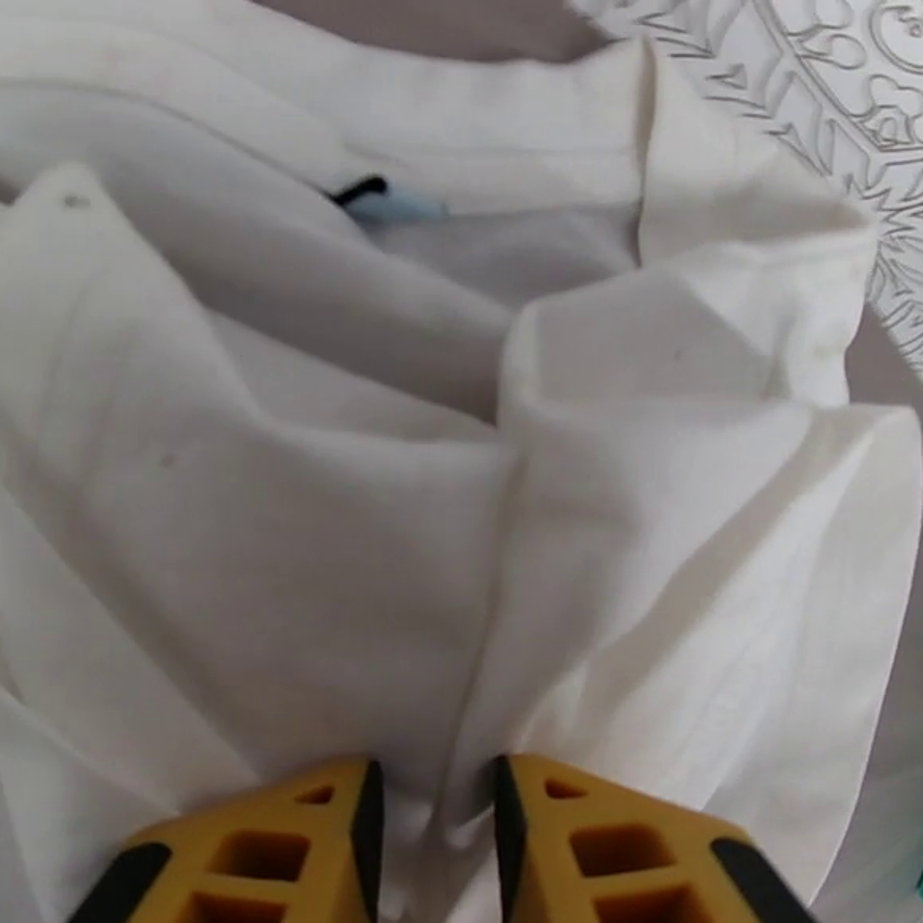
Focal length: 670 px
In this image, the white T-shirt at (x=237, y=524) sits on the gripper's left.
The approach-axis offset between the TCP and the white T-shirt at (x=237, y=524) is 0.6 inches.
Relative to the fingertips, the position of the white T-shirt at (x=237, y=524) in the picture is higher.
